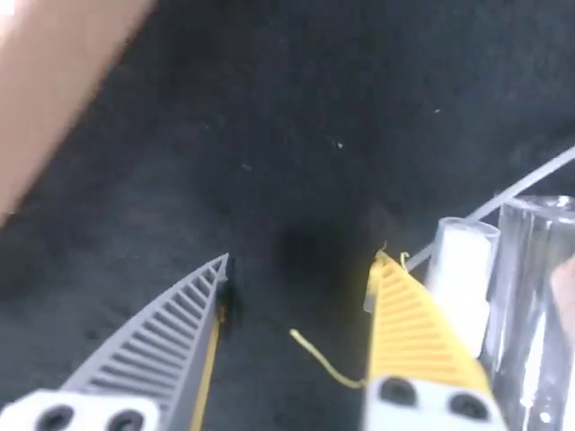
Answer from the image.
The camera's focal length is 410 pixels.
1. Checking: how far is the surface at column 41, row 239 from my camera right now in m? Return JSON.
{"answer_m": 0.152}
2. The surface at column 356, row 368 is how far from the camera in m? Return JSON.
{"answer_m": 0.156}
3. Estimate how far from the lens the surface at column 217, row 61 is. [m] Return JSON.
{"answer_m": 0.144}
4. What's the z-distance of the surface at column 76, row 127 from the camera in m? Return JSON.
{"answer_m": 0.147}
